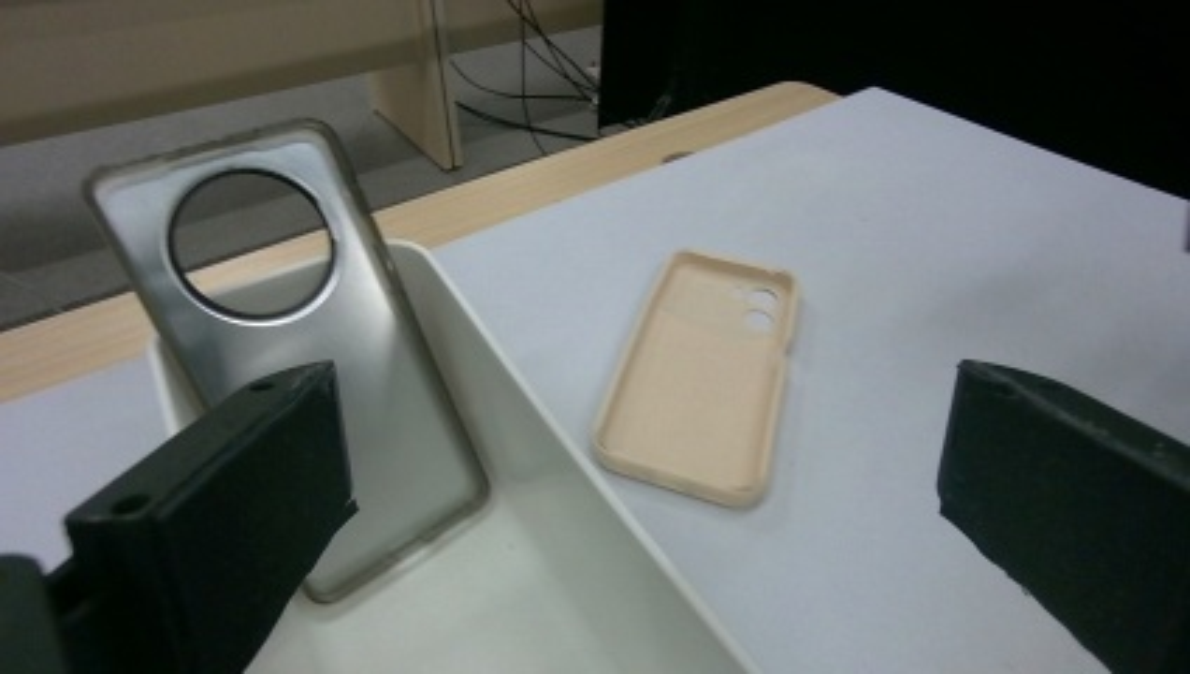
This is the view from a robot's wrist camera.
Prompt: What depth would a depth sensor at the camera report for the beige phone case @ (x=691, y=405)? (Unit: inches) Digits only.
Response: 12.2

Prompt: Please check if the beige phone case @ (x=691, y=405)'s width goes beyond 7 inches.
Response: no

